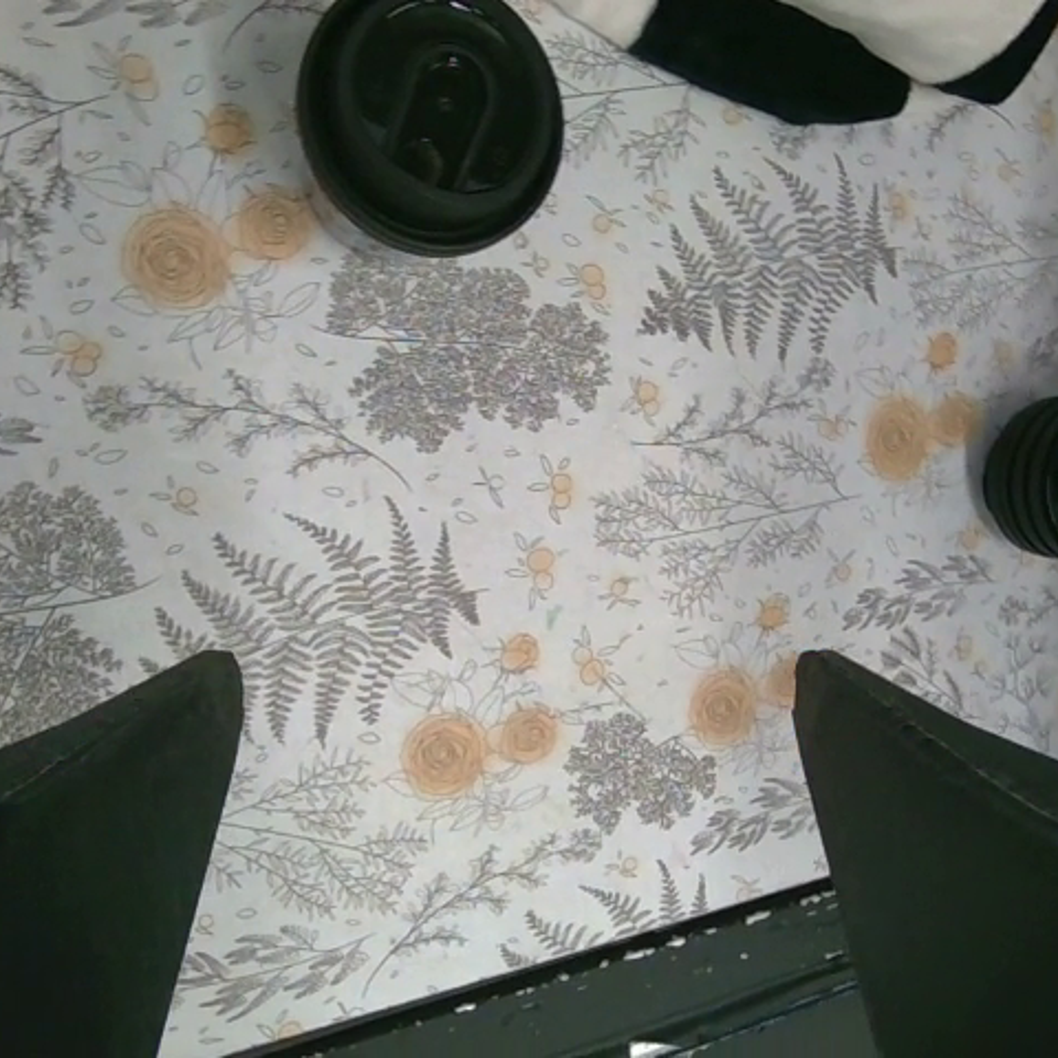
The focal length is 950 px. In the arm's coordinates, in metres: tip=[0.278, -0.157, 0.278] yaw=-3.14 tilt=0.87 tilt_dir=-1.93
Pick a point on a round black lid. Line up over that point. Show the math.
Round black lid: pixel (430, 109)
Spot straight below the gripper: (283, 536)
Gap right in the image ≈ 0.032 m
Gap up in the image ≈ 0.142 m
Image right, in the arm's axes = (cos(yaw), sin(yaw)) = (cos(-3.14), sin(-3.14)) = (-1.000, -0.002)
Image up, in the arm's axes = (-sin(yaw), cos(yaw)) = (0.002, -1.000)
Move = gap right · image right + gap up · image up = 0.032 · (-1.000, -0.002) + 0.142 · (0.002, -1.000) = (-0.032, -0.142) m
Target = tip + move = (0.278, -0.157) + (-0.032, -0.142) = (0.246, -0.299) m
Length of the move = √((-0.032)² + (-0.142)²) = 0.146 m
Lined up to begin with (within 0.02 m)? 0.146 ≥ 0.02, so no
